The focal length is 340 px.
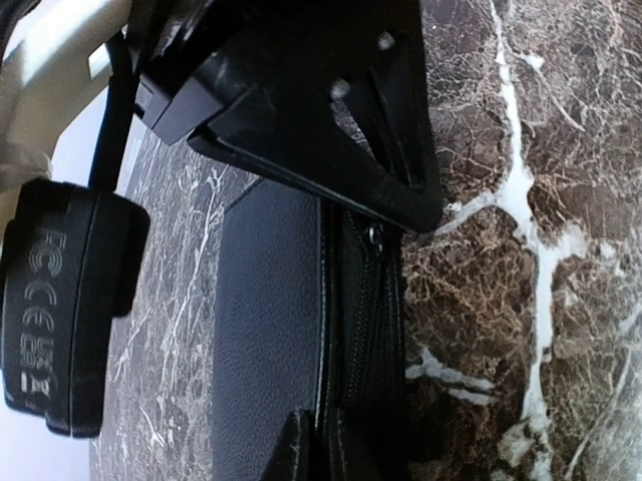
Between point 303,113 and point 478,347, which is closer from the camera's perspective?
point 303,113

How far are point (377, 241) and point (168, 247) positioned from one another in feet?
0.820

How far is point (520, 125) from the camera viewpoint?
0.106m

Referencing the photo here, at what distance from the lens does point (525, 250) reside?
9.8 cm

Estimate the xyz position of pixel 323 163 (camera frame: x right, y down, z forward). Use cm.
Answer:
(0.2, -1.7, 7.5)

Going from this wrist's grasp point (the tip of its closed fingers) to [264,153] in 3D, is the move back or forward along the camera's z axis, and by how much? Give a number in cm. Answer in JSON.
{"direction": "back", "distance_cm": 2.0}

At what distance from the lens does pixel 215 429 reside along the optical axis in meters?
0.191

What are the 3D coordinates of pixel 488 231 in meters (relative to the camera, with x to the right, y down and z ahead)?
(0.061, -0.003, 0.109)

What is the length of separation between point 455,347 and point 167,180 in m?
0.355

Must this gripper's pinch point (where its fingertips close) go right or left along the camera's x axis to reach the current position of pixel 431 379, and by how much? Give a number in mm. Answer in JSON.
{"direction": "right", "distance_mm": 40}

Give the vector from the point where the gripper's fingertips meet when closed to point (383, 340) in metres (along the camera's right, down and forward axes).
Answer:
(0.022, -0.020, 0.022)

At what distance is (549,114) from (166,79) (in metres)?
0.122

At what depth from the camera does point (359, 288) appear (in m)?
0.121

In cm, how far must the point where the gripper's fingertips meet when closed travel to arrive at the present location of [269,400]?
5.9

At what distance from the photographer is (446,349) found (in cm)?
11.0

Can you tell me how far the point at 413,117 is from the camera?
0.093 meters

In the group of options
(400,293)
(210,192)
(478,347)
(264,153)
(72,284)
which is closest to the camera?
(72,284)

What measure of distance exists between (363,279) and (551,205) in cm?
7.1

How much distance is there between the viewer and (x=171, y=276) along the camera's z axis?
0.293 meters

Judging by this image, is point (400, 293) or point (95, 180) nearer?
point (95, 180)

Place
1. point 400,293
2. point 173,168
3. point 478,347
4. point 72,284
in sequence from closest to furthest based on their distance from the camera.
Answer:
point 72,284
point 478,347
point 400,293
point 173,168

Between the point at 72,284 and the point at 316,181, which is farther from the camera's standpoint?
the point at 316,181

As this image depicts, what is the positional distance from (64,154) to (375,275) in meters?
0.610

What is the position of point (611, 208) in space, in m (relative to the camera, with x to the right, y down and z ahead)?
(0.092, -0.010, 0.078)

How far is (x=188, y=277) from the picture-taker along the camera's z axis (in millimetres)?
267

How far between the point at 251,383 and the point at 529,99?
176 mm

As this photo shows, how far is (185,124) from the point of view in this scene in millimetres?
75
